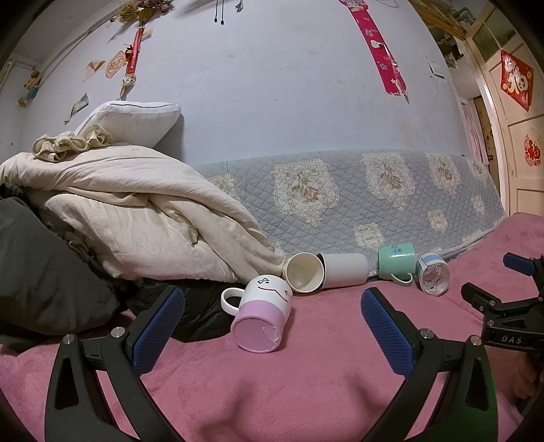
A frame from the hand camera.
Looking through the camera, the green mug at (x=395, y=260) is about 16 in away.
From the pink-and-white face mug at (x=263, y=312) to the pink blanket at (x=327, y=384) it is 5 in.
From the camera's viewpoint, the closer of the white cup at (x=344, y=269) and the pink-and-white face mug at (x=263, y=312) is the pink-and-white face mug.
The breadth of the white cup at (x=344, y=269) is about 3 in.
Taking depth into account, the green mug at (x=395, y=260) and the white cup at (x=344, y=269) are 5 in apart.
